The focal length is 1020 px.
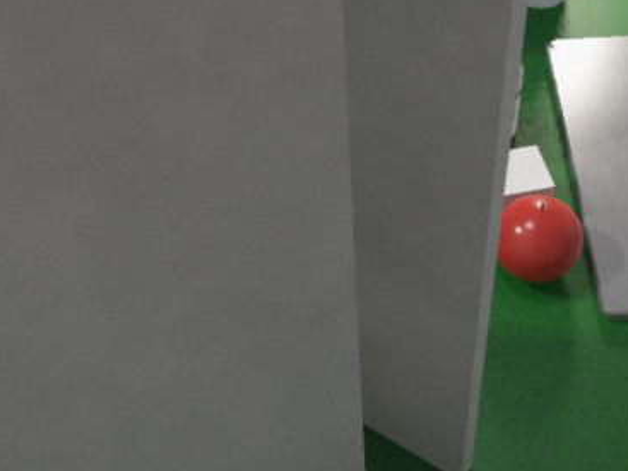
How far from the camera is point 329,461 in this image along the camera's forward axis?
1.773 feet

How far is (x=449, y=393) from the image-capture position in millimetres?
655

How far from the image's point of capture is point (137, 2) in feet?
0.941

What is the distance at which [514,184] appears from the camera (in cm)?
85.0

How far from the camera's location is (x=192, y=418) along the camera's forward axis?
0.439 meters

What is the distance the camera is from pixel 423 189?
0.532m

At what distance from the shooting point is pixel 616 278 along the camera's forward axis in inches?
32.55

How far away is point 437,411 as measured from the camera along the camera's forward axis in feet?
2.237

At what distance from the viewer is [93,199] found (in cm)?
32.4
